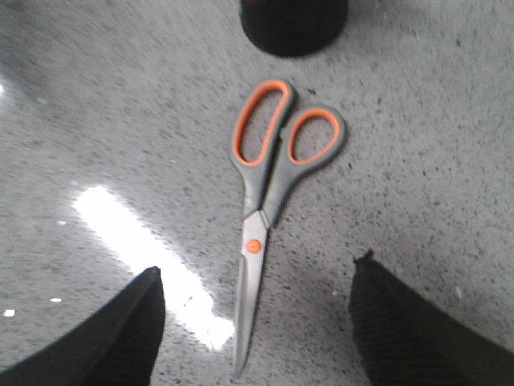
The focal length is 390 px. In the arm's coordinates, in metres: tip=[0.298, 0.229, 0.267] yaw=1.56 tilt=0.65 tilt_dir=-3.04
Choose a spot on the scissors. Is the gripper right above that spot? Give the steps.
Scissors: at (269, 202)
Spot straight below the gripper: (281, 295)
Offset right in the picture: about -0.005 m
Offset up in the picture: about 0.060 m
Picture right, in the arm's axes = (cos(yaw), sin(yaw)) = (cos(1.56), sin(1.56)) = (0.011, 1.000)
Picture up, in the arm's axes = (-sin(yaw), cos(yaw)) = (-1.000, 0.011)
Move = offset right * picture right + offset up * picture up = -0.005 * (0.011, 1.000) + 0.060 * (-1.000, 0.011) = (-0.060, -0.004) m
Goal = tip + move = (0.298, 0.229) + (-0.060, -0.004) = (0.238, 0.225) m
Length of the move = sqrt((-0.060)^2 + (-0.004)^2) = 0.060 m
Lined up (within 0.02 m)? 0.060 >= 0.02, so no
